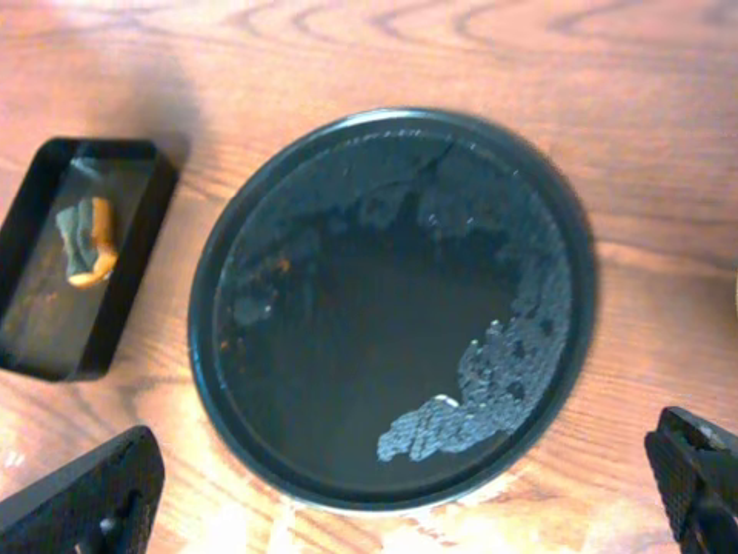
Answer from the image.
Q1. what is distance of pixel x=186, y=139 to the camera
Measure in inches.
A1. It's about 23.2 inches away.

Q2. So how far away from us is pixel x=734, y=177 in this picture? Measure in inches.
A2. It's about 14.9 inches away.

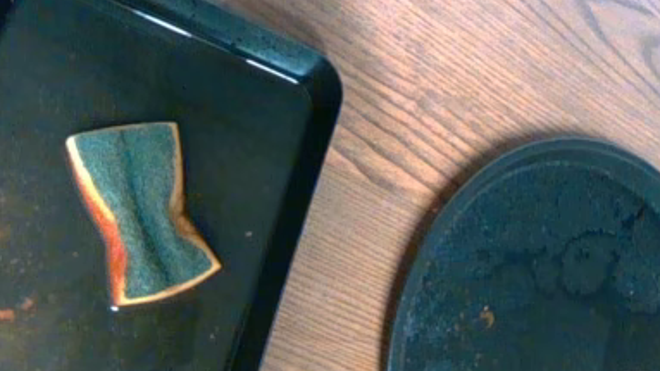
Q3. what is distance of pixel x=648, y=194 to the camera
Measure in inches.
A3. It's about 18.1 inches away.

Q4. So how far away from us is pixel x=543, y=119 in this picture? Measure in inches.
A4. It's about 17.6 inches away.

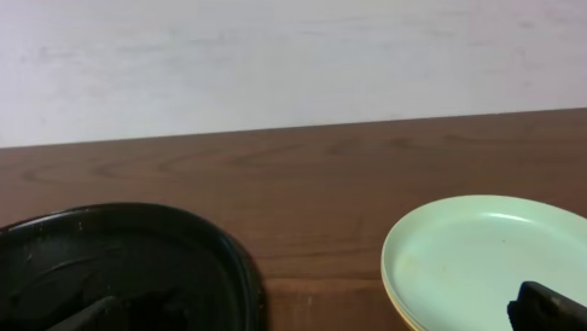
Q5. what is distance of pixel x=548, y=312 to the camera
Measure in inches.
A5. It's about 3.1 inches away.

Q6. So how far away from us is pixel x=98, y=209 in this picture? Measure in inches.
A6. It's about 16.7 inches away.

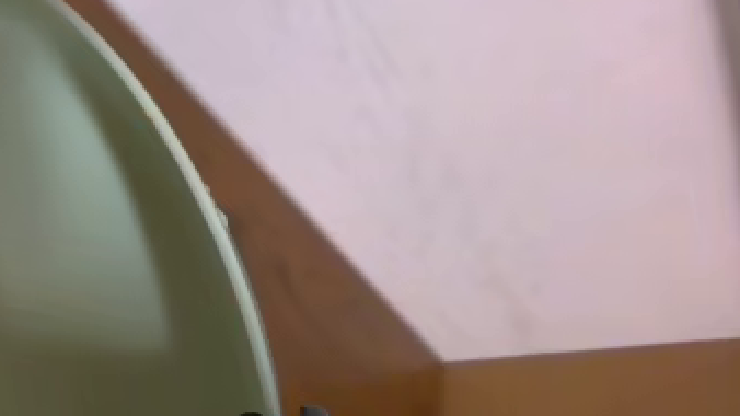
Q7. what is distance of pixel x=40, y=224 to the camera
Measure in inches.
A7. It's about 4.7 inches away.

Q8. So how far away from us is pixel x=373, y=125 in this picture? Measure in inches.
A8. It's about 22.9 inches away.

